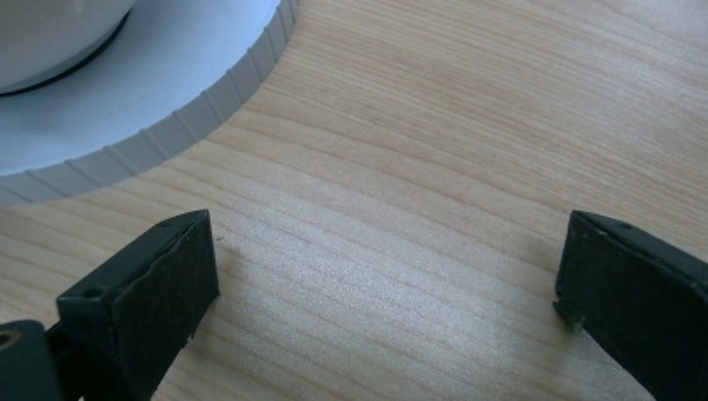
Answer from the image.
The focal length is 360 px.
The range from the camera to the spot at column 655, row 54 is 129 millimetres.
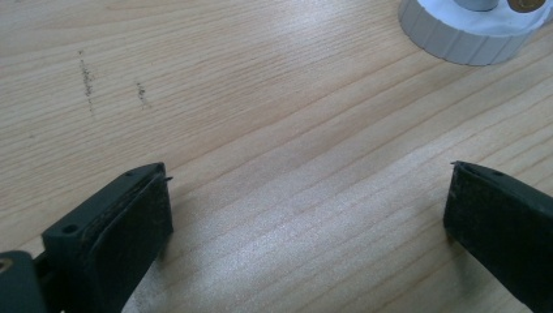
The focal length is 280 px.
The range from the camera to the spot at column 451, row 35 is 120 millimetres.
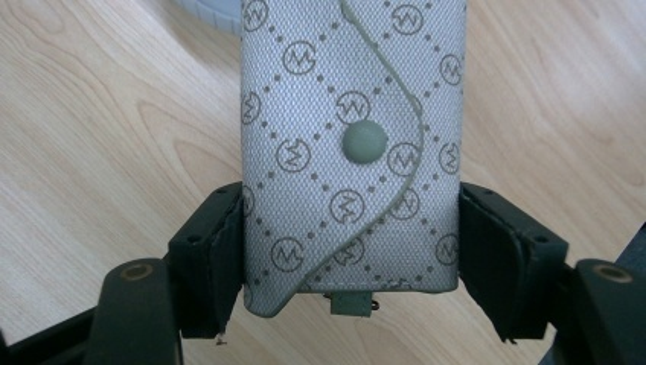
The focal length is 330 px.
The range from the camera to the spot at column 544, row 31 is 236 millimetres.
